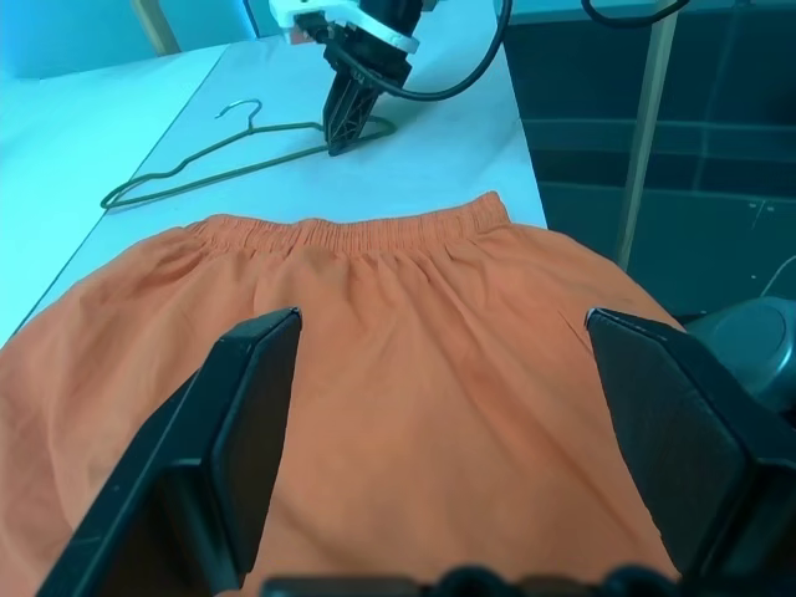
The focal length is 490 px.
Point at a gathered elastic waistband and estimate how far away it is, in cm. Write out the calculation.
Pixel: (479, 217)
Opposite edges: (204, 241), (506, 216)
Apparent span = sqrt((506 - 204)^2 + (241 - 216)^2) = 303 px
True span ≈ 21.1 cm
Distance from the camera = focal length * true span / apparent span = 490 * 21.1 / 303 = 34.1 cm
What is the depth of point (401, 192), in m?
0.377
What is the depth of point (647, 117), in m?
0.996
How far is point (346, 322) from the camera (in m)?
0.267
